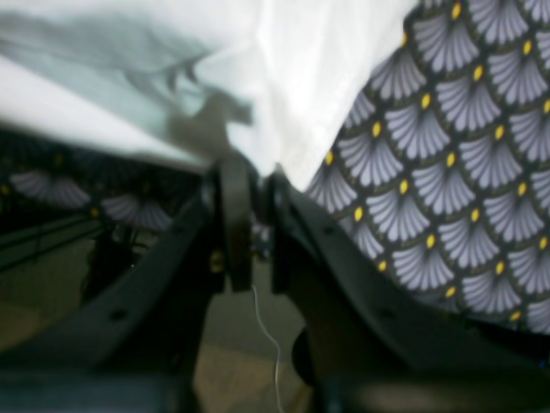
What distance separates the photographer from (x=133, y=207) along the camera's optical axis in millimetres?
136

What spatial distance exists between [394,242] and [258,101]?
9.2 cm

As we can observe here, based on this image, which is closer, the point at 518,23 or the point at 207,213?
the point at 207,213

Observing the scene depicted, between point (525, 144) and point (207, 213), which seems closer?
point (207, 213)

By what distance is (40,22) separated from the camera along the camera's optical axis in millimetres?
112

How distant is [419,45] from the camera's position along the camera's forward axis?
146mm

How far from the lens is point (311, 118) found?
0.416 ft

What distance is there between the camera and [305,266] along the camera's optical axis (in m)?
0.08

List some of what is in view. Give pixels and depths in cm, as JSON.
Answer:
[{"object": "T-shirt", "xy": [118, 69], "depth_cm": 11.9}, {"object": "cloth", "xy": [325, 100], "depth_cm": 12.7}]

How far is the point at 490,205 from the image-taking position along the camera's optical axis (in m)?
0.16

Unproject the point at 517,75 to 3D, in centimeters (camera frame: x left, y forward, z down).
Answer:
(-11.3, 15.3, -6.1)

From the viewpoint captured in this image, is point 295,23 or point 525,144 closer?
point 295,23

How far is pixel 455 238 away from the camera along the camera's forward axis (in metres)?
0.16

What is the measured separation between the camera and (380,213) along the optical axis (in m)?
0.15

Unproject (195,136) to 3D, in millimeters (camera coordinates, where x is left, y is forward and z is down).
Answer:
(31, 120, -27)

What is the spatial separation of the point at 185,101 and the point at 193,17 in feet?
0.10

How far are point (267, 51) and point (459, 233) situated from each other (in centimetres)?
12.3

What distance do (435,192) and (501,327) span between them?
0.09 meters
